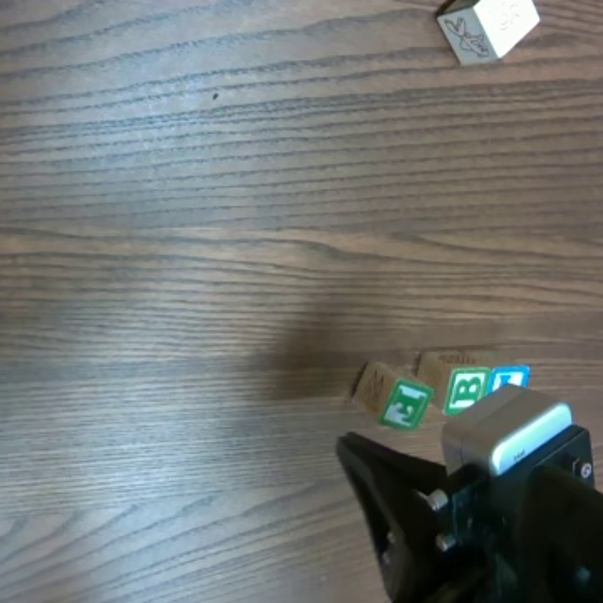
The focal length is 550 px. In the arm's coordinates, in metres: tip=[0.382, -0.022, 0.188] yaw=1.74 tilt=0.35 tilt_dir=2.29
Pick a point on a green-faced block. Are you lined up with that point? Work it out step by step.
Green-faced block: pixel (411, 399)
Spot straight below the gripper: (108, 266)
Error right in the picture ≈ 0.170 m
Error up in the picture ≈ -0.082 m
Picture right, in the arm's axes = (cos(yaw), sin(yaw)) = (cos(1.74), sin(1.74)) = (-0.168, 0.986)
Picture up, in the arm's axes = (-sin(yaw), cos(yaw)) = (-0.986, -0.168)
Move = error right · picture right + error up · picture up = 0.170 · (-0.168, 0.986) + (-0.082) · (-0.986, -0.168) = (0.052, 0.181) m
Goal = tip + move = (0.382, -0.022) + (0.052, 0.181) = (0.434, 0.159) m
Length of the move = √(0.052² + 0.181²) = 0.188 m
Lined up (within 0.02 m)? 0.188 ≥ 0.02, so no
